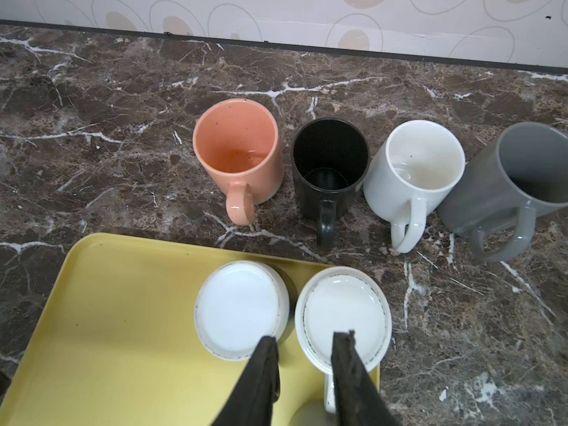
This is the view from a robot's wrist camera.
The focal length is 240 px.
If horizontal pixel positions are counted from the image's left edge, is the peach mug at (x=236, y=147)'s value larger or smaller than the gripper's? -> smaller
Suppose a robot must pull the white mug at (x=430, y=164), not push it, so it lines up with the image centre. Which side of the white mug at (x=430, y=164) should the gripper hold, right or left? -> left
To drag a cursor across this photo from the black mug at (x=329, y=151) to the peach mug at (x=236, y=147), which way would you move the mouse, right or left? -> left
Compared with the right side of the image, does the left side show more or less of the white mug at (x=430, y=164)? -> less
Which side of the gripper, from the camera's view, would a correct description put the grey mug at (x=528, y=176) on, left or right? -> right
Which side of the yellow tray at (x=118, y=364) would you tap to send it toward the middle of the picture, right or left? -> left
